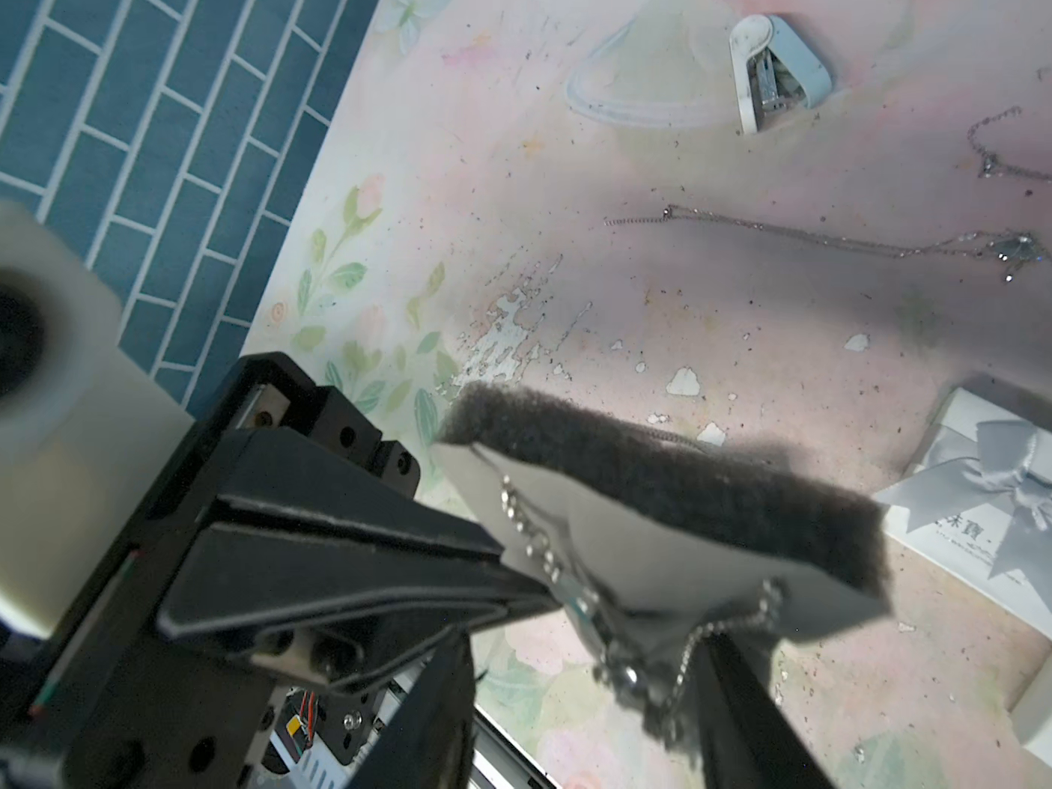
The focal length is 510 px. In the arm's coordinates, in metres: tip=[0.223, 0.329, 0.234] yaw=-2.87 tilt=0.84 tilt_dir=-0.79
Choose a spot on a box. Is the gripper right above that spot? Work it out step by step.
Box: pixel (1011, 506)
Spot straight below the gripper: (759, 544)
Gap right in the image: about 0.110 m
Gap up in the image: about 0.022 m
Image right, in the arm's axes = (cos(yaw), sin(yaw)) = (cos(-2.87), sin(-2.87)) = (-0.963, -0.268)
Image up, in the arm's axes = (-sin(yaw), cos(yaw)) = (0.268, -0.963)
Move = gap right * image right + gap up * image up = 0.110 * (-0.963, -0.268) + 0.022 * (0.268, -0.963) = (-0.100, -0.051) m
Target = tip + move = (0.223, 0.329) + (-0.100, -0.051) = (0.123, 0.278) m
Distance to move = sqrt((-0.100)^2 + (-0.051)^2) = 0.112 m
Lined up (within 0.02 m)? 0.112 >= 0.02, so no
